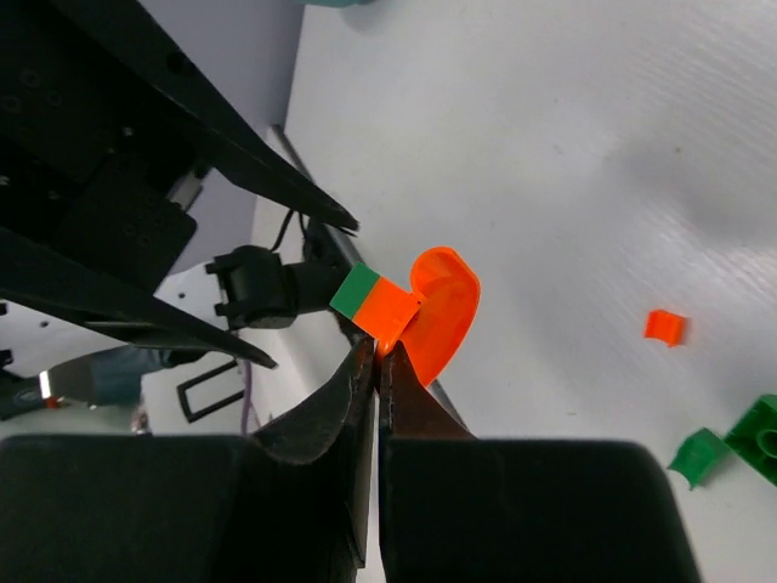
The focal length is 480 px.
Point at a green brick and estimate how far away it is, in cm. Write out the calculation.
Pixel: (359, 282)
Opposite edges: (340, 311), (368, 269)
Apparent size = √((368 - 340)² + (311 - 269)²) = 50 px
Actual size ≈ 1.5 cm
Depth = focal length × actual size / apparent size = 480 × 1.5 / 50 = 14.4 cm
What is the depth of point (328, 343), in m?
0.677
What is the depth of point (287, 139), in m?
0.700
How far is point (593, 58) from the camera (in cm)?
27.9
